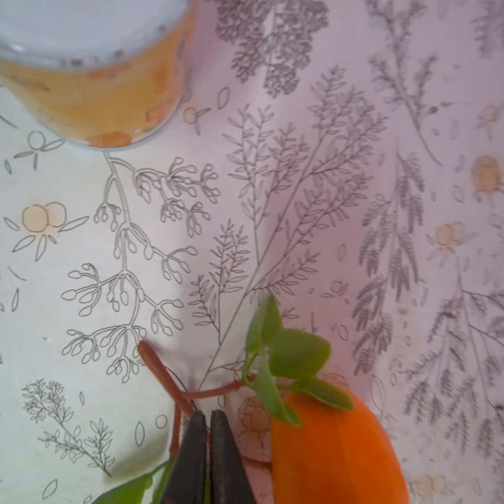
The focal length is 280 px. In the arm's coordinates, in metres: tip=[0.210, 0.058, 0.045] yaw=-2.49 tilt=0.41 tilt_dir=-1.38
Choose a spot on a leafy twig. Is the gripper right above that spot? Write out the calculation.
Leafy twig: pixel (166, 379)
Where the gripper would land: (192, 366)
Error right in the picture ≈ -0.012 m
Error up in the picture ≈ -0.004 m
Picture right, in the arm's axes = (cos(yaw), sin(yaw)) = (cos(-2.49), sin(-2.49)) = (-0.795, -0.606)
Picture up, in the arm's axes = (-sin(yaw), cos(yaw)) = (0.606, -0.795)
Move = error right × picture right + error up × picture up = -0.012 × (-0.795, -0.606) + (-0.004) × (0.606, -0.795) = (0.007, 0.010) m
New position = tip + move = (0.210, 0.058) + (0.007, 0.010) = (0.217, 0.068) m
Distance to move = √(0.007² + 0.010²) = 0.012 m
Lined up (within 0.02 m)? 0.012 < 0.02, so yes
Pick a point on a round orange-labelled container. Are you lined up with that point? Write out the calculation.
Round orange-labelled container: pixel (87, 87)
Where the gripper would land: (192, 366)
Error right in the picture ≈ -0.032 m
Error up in the picture ≈ 0.093 m
Picture right, in the arm's axes = (cos(yaw), sin(yaw)) = (cos(-2.49), sin(-2.49)) = (-0.795, -0.606)
Picture up, in the arm's axes = (-sin(yaw), cos(yaw)) = (0.606, -0.795)
Move = error right × picture right + error up × picture up = -0.032 × (-0.795, -0.606) + 0.093 × (0.606, -0.795) = (0.082, -0.055) m
New position = tip + move = (0.210, 0.058) + (0.082, -0.055) = (0.292, 0.003) m
Distance to move = √(0.082² + (-0.055)²) = 0.099 m
Lined up (within 0.02 m)? 0.099 ≥ 0.02, so no
